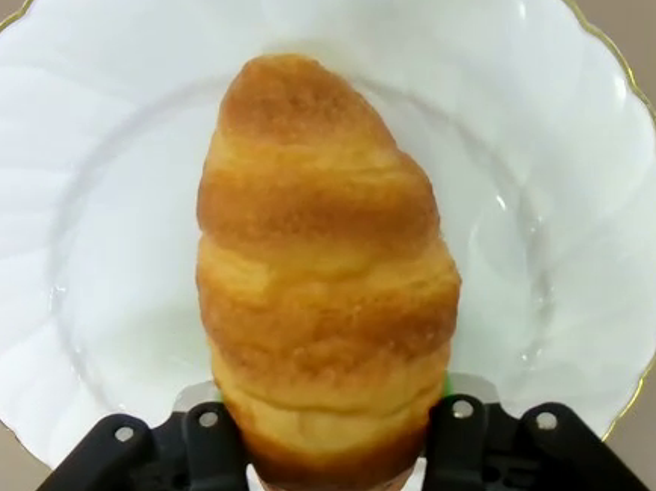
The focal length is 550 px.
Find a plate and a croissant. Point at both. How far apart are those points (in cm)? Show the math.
Plate: at (26, 129), depth ≈ 12.3 cm
Croissant: at (327, 281), depth ≈ 9.4 cm
Gap in the image plane ≈ 8.1 cm
Depth gap = 12.3 − 9.4 = 2.9 cm
Total distance = √(gap in the image plane² + depth gap²) = √(8.1² + 2.9²) = 8.6 cm
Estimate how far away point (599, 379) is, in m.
0.149
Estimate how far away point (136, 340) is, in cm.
15.1
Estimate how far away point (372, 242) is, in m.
0.095
